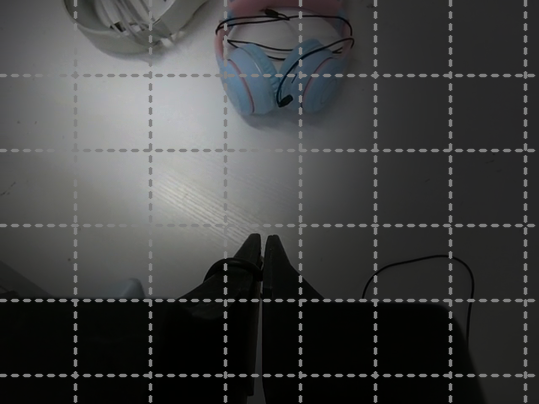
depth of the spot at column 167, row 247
401 millimeters.
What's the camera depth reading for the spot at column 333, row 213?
397 millimeters.
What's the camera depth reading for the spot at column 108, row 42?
448 millimeters.
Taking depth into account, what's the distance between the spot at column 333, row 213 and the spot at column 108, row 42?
382 millimeters.
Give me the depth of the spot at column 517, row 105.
417 millimeters.
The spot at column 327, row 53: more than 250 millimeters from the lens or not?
Yep.
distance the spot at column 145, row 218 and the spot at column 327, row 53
294 millimeters.
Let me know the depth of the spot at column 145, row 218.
412 millimeters.
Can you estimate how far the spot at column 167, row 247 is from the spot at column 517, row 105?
474 millimeters.
